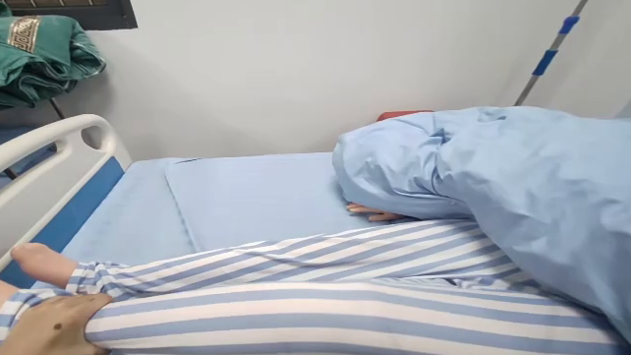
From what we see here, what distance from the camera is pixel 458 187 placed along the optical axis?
0.534 metres

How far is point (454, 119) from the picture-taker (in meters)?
0.688

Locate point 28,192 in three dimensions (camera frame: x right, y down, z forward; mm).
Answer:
(-558, 37, 513)

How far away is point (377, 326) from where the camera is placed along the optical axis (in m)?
0.300

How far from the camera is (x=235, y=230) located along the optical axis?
688 millimetres

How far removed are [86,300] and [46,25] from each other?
118.4 cm

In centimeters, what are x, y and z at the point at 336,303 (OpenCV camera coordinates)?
(1.9, 16.9, 30.6)

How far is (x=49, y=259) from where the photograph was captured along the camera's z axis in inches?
16.82

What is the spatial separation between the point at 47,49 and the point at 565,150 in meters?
1.351

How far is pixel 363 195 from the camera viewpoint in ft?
2.464

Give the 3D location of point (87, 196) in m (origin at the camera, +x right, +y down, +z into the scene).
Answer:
(-0.594, 0.063, 0.712)

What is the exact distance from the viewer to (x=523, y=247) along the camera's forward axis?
16.92 inches

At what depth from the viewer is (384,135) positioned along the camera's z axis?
27.42 inches

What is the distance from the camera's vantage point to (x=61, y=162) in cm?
62.4

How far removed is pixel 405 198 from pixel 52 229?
0.762m
